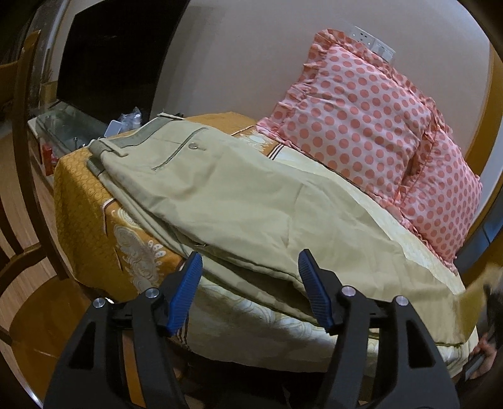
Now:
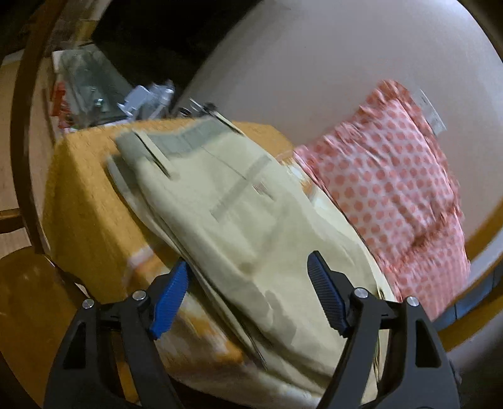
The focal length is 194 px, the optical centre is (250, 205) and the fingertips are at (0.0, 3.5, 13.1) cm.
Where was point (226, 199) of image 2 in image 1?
[167, 160]
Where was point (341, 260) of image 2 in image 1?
[296, 186]
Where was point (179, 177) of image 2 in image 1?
[129, 155]
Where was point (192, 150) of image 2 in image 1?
[142, 140]
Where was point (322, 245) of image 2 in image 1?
[268, 176]
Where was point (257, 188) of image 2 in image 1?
[190, 146]
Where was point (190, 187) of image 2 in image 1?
[138, 159]
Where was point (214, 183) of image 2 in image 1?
[158, 154]
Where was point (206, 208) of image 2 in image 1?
[148, 167]
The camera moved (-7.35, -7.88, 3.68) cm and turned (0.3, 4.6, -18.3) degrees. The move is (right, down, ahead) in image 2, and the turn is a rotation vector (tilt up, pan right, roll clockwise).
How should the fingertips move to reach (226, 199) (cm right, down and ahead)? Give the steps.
In image 1: (167, 160)
Lens distortion: too large to triangulate
Depth by eye ≈ 16.2 cm
Right of the camera = (x − centre x) × depth ÷ focal length = (226 − 250) × 16.2 ÷ 194 = -2.0 cm
Down from the camera = (y − centre y) × depth ÷ focal length = (199 − 205) × 16.2 ÷ 194 = -0.5 cm
From the fingertips = (right, down, depth) − fingertips = (-2.0, -0.5, 16.2) − (0.0, 3.5, 13.1) = (-2.0, -4.0, 3.1) cm
Between the fingers? no
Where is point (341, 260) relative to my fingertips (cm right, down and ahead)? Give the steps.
In image 1: (296, 186)
Lens distortion: too large to triangulate
Depth by eye ≈ 23.7 cm
Right of the camera ≈ 12.4 cm
Down from the camera ≈ 7.6 cm
From the fingertips = (right, down, depth) − fingertips = (12.4, 7.6, 23.7) − (0.0, 3.5, 13.1) = (12.4, 4.1, 10.6) cm
Between the fingers? no
